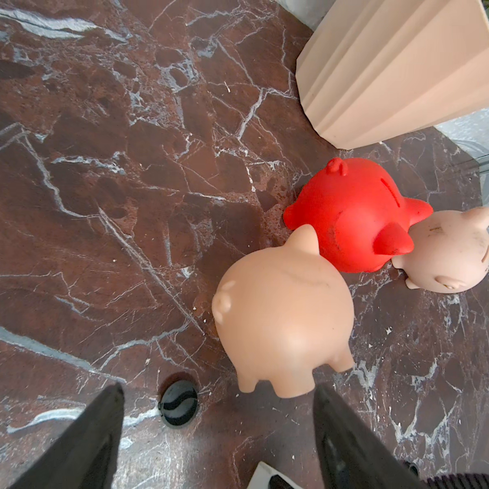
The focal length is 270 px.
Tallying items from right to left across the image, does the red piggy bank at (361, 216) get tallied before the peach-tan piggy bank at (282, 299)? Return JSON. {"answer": "yes"}
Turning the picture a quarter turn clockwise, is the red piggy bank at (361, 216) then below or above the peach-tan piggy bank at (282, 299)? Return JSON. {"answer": "below"}
